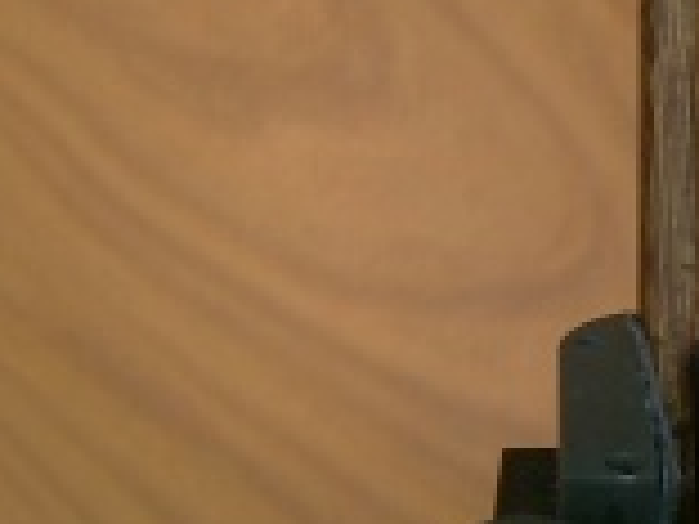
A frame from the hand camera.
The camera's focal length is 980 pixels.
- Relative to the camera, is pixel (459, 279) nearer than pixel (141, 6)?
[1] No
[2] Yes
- 2
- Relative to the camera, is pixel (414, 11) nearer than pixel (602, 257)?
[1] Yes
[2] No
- 2
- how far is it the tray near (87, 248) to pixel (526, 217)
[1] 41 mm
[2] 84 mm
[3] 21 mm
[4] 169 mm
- 2
